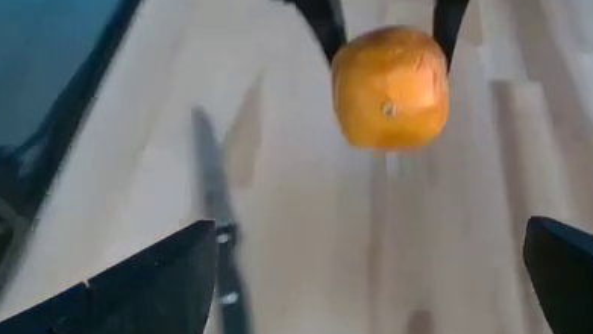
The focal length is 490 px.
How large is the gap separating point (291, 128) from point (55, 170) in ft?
0.557

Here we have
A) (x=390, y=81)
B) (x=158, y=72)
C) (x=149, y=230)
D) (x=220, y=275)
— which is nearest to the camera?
(x=390, y=81)

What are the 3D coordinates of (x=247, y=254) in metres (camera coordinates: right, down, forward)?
(-0.030, 0.056, 0.319)

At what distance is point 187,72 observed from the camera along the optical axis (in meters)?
0.411

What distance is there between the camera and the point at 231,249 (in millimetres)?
314

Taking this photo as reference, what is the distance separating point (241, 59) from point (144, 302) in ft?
1.189

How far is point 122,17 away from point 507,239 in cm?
37.3

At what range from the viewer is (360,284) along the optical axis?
12.11 inches

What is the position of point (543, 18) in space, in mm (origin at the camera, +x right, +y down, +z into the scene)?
(241, -144, 455)

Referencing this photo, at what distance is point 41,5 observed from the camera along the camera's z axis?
1.511 ft

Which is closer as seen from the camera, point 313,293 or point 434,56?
point 434,56

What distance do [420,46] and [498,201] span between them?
17.1cm

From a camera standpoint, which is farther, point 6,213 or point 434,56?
point 6,213

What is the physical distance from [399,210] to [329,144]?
0.239 feet

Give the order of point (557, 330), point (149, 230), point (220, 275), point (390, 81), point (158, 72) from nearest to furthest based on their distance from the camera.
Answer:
point (557, 330)
point (390, 81)
point (220, 275)
point (149, 230)
point (158, 72)

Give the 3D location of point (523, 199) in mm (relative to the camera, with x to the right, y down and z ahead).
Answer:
(164, 24, 341)

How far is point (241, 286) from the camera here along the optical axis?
0.986 feet

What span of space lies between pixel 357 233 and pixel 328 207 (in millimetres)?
27

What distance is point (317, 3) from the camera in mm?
244

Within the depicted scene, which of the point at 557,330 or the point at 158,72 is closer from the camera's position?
the point at 557,330

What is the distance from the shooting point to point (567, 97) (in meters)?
0.396

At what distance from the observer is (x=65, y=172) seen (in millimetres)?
355

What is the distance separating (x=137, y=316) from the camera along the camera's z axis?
0.073 metres
